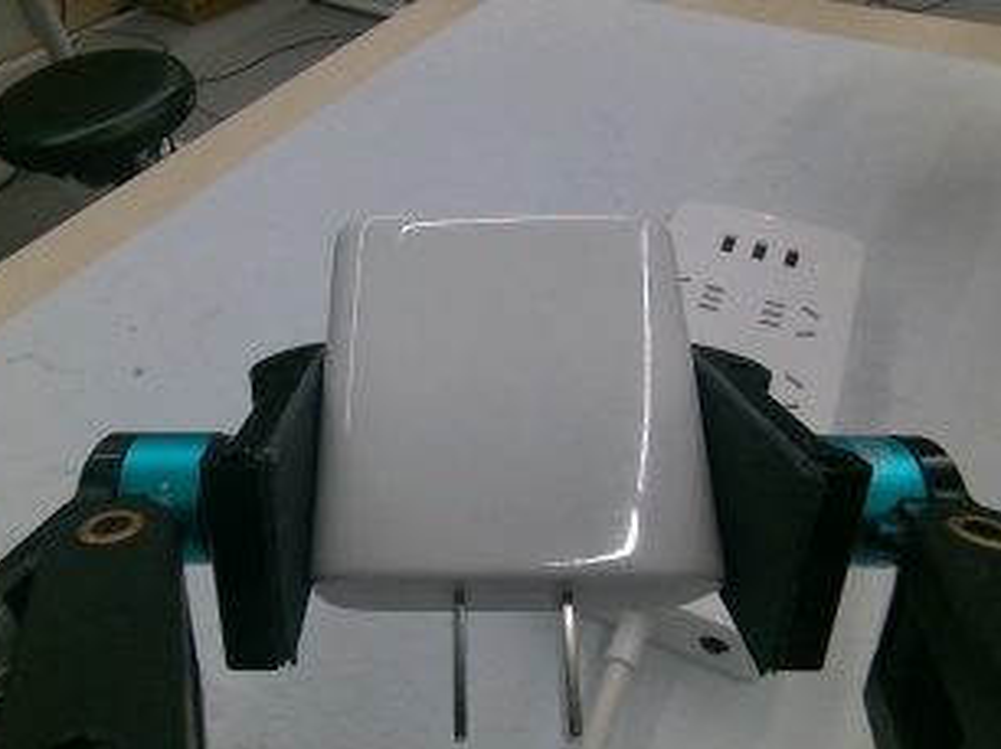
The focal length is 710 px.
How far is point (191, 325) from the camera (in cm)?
35.9
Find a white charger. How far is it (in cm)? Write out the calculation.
Location: (518, 492)
Edge pixels: (322, 475), (708, 475)
Span in pixels = 708 - 322 = 386 px
Actual span ≈ 4.9 cm
Distance = focal length · actual span / span in pixels = 710 · 4.9 / 386 = 9.0 cm
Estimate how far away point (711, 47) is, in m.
0.530
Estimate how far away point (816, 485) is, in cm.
7.1
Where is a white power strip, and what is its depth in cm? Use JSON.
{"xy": [767, 269], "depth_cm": 31.5}
